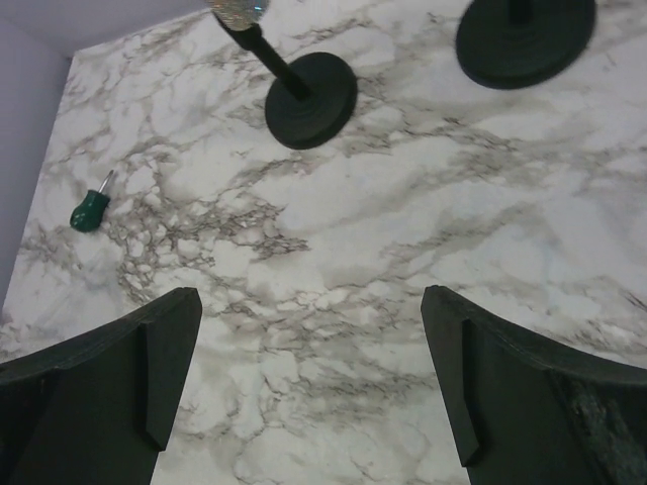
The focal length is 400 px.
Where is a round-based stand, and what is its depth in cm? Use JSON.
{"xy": [516, 44], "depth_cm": 33.2}
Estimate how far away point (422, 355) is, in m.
0.327
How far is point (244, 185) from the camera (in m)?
0.454
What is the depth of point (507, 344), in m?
0.088
